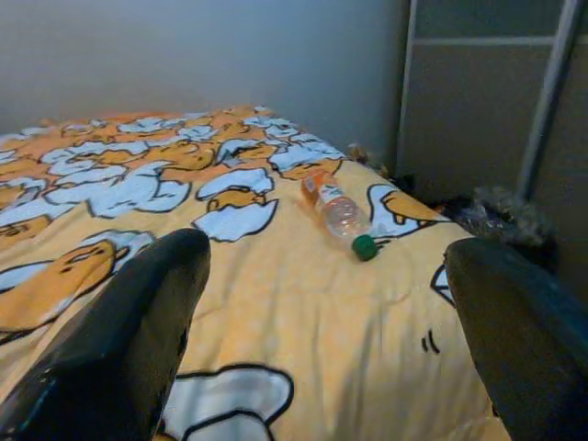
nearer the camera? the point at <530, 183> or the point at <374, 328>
the point at <374, 328>
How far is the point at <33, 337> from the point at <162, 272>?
approximately 37.1 centimeters
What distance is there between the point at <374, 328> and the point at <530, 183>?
approximately 101.8 centimeters
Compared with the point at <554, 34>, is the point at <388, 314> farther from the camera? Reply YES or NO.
NO
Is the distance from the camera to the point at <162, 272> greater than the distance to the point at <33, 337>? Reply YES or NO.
NO
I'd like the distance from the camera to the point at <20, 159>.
approximately 91.9 centimeters
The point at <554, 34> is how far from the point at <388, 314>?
approximately 101.9 centimeters
